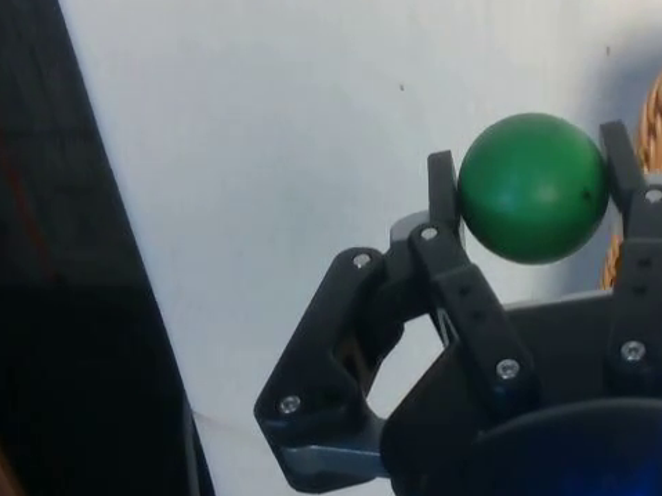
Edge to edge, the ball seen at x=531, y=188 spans 3.6 cm.
